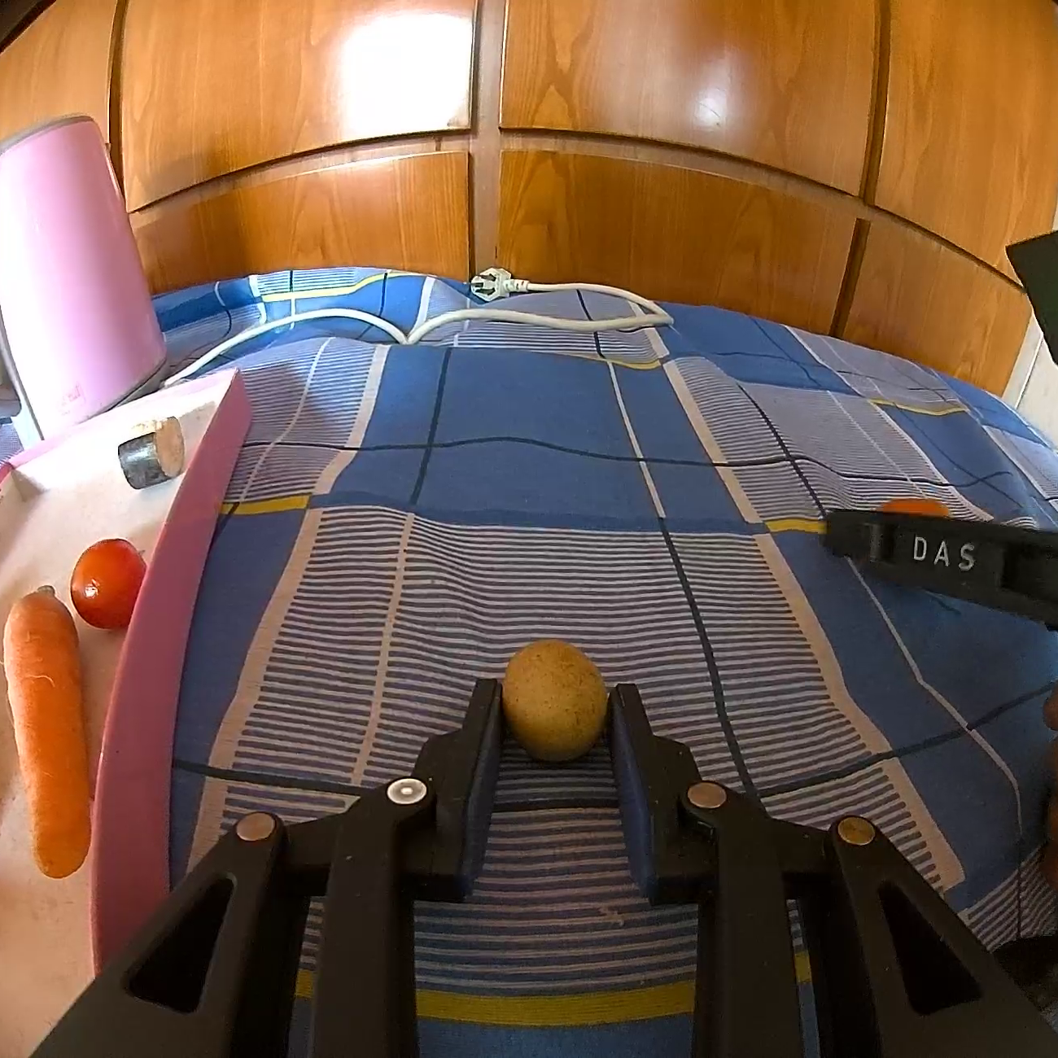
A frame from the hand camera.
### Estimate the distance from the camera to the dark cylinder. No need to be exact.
Depth: 0.16 metres.

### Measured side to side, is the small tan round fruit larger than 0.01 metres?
Yes.

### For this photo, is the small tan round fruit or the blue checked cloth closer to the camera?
The small tan round fruit.

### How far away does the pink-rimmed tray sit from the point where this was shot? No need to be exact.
0.10 metres or so.

